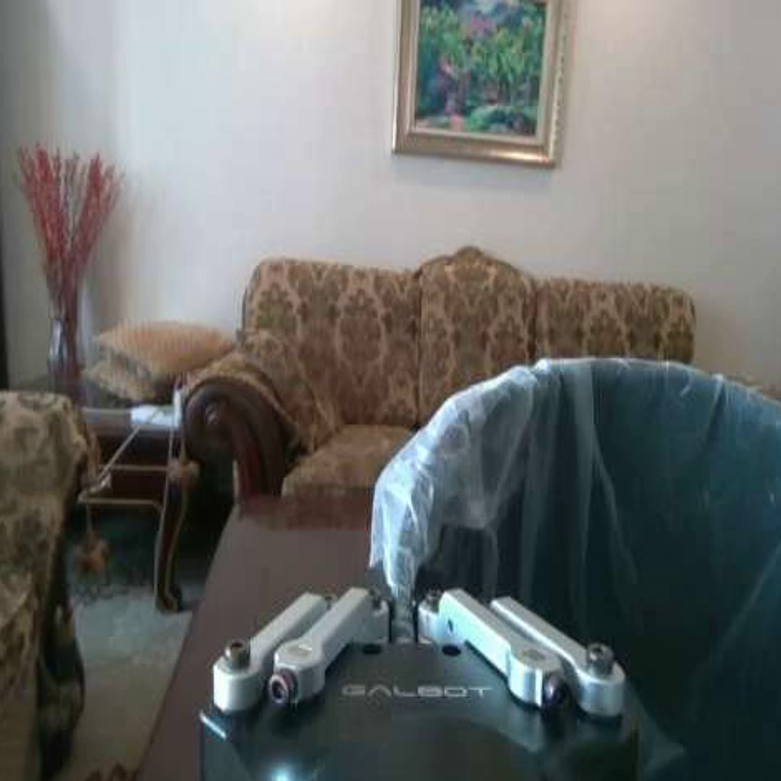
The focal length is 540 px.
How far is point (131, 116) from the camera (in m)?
2.489
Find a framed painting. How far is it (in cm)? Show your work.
Pixel: (480, 78)
Opposite edges: (397, 77), (565, 84)
Apparent size = √((565 − 397)² + (84 − 77)²) = 168 px
Actual size ≈ 81.2 cm
Distance from the camera = focal length × actual size ÷ apparent size = 540 × 81.2 ÷ 168 = 261.0 cm
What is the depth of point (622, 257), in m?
2.751
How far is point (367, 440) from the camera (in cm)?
205.2
